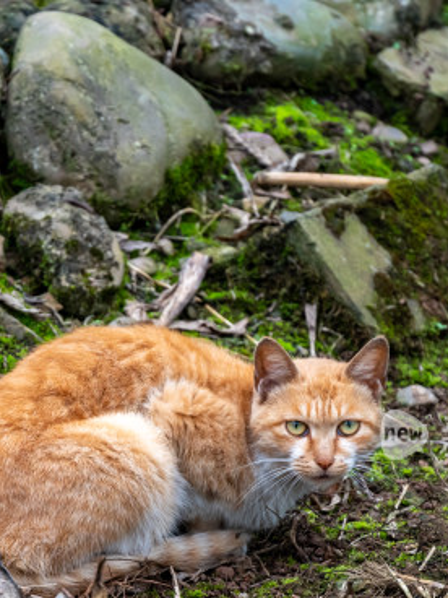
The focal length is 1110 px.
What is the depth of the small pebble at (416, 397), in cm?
720.3
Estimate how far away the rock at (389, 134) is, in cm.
925.0
